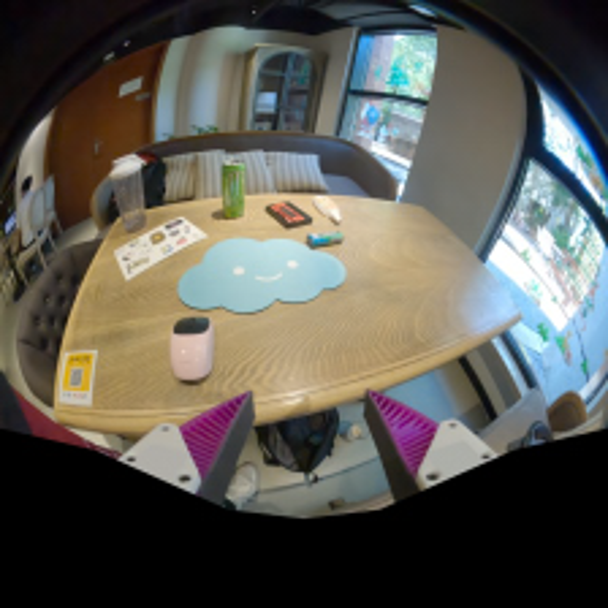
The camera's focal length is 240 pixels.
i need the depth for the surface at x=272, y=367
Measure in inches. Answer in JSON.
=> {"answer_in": 12.1}
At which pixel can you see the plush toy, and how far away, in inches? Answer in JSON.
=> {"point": null, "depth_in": null}
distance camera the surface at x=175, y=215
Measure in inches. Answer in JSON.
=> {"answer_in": 21.7}
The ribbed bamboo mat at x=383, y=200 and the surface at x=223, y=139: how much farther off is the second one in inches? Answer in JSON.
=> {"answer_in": null}
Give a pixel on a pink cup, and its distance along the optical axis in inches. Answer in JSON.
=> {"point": [191, 346], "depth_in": 11.0}
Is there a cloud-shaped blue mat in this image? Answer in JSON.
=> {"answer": true}
